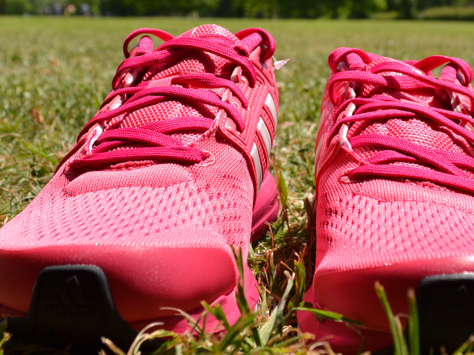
**So how far away from us is the pink running shoe @ (x=145, y=199) in this picture? Use a full sentence.**
Along the camera's viewing axis, the pink running shoe @ (x=145, y=199) is 0.264 metres out.

**The pink running shoe @ (x=145, y=199) — how wide is it in reality? Use a full sentence.**
In reality, the pink running shoe @ (x=145, y=199) is 0.091 metres wide.

